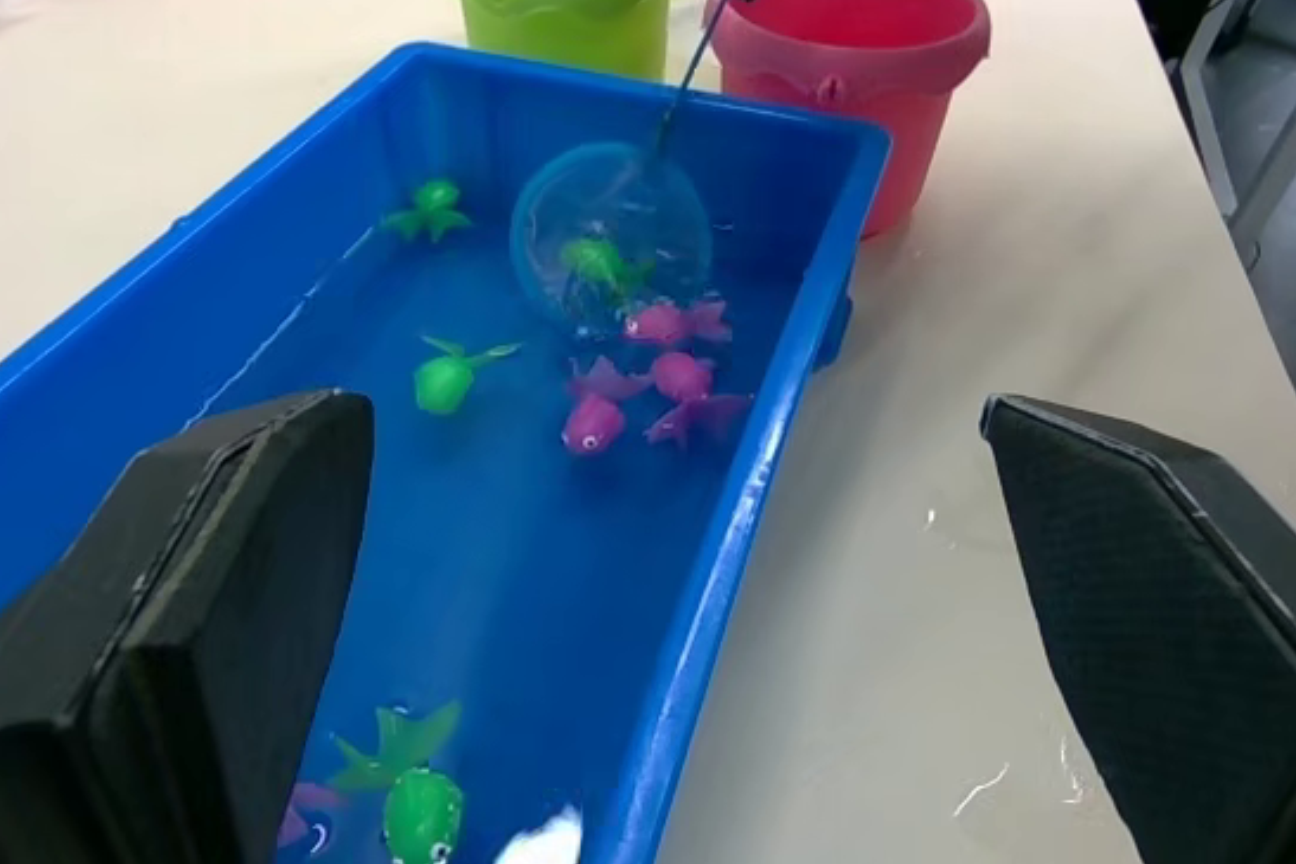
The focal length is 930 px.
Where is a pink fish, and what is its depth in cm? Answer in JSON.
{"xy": [669, 325], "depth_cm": 32.9}
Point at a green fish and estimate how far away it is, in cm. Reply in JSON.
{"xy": [432, 211], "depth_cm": 37.9}
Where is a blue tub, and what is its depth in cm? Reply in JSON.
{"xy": [543, 585], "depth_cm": 25.9}
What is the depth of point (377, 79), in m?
0.34
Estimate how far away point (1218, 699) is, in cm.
6.4
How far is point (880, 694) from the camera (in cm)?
24.7
